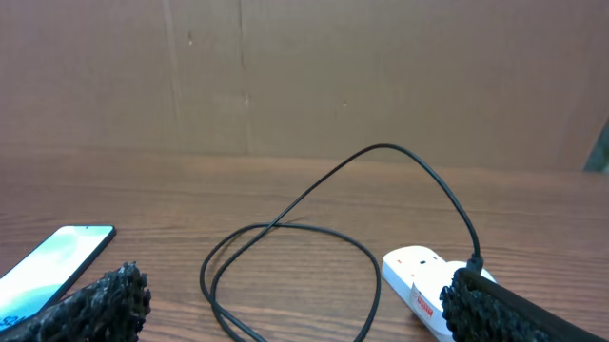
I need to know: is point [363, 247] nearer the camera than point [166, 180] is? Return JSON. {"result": true}
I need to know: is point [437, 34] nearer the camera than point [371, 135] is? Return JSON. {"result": true}
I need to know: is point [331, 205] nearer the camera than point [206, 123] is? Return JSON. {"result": true}
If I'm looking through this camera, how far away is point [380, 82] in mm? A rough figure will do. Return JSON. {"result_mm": 567}
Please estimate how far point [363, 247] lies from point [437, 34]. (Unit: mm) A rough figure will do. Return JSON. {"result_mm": 389}
